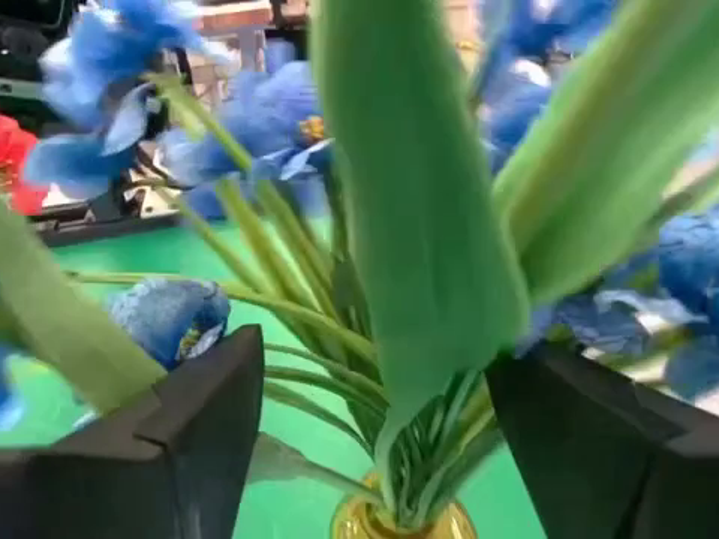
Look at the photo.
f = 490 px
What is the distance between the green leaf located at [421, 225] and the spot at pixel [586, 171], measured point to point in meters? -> 0.031 m
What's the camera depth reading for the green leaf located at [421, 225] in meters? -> 0.082 m
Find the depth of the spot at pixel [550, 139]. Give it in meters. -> 0.087 m
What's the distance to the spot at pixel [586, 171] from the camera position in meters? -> 0.087 m
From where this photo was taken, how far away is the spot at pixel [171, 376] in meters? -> 0.076 m
